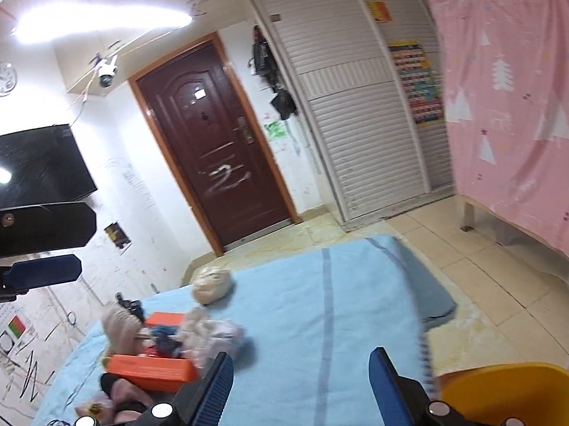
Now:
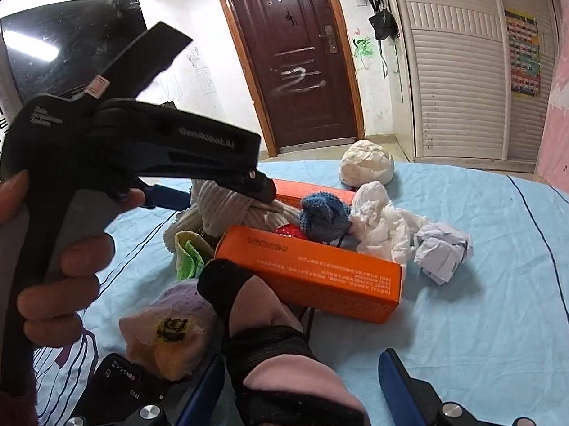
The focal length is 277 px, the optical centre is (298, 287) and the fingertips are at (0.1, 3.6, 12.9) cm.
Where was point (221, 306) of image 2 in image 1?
[109, 395]
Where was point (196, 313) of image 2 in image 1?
[105, 400]
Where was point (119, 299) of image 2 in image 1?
[79, 400]
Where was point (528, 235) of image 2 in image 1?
[316, 300]
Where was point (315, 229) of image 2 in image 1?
[160, 346]
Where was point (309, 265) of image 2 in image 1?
[145, 369]
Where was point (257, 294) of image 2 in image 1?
[120, 387]
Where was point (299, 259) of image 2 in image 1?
[140, 367]
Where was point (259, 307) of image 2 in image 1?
[120, 393]
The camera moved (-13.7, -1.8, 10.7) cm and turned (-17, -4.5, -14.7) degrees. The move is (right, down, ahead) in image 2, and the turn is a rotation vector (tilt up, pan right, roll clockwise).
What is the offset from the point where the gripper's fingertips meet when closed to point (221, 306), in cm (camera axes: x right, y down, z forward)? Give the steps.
In image 1: (109, 395)
Lens distortion: too large to triangulate
Depth by eye: about 11.8 cm
Right of the camera = (x - centre x) * depth / focal length = (221 - 298) * 11.8 / 277 = -3.3 cm
Down from the camera = (y - centre y) * depth / focal length = (306 - 287) * 11.8 / 277 = 0.8 cm
From the fingertips = (right, down, depth) - fingertips = (-3.3, 0.8, 11.8) - (0.1, 3.6, 12.9) = (-3.4, -2.8, -1.1) cm
Between the fingers? no
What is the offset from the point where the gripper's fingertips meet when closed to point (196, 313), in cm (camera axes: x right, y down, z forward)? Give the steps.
In image 1: (105, 400)
Lens distortion: too large to triangulate
Depth by eye: about 13.6 cm
Right of the camera: about -5.3 cm
Down from the camera: about 1.4 cm
From the fingertips = (right, down, depth) - fingertips = (-5.3, 1.4, 13.6) - (0.1, 3.6, 12.9) = (-5.4, -2.2, 0.7) cm
Between the fingers? no
